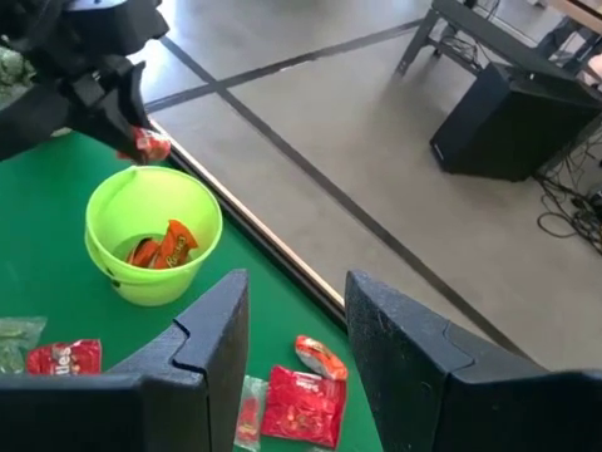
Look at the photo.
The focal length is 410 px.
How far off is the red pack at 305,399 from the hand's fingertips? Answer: 41.7cm
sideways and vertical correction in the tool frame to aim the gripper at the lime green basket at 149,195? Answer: left 15.9cm / down 9.3cm
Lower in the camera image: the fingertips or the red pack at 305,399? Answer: the red pack at 305,399
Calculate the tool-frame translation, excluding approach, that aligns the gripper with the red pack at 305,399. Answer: right 3.3cm / down 30.8cm
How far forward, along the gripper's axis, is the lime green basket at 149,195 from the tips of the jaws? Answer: 39.8cm
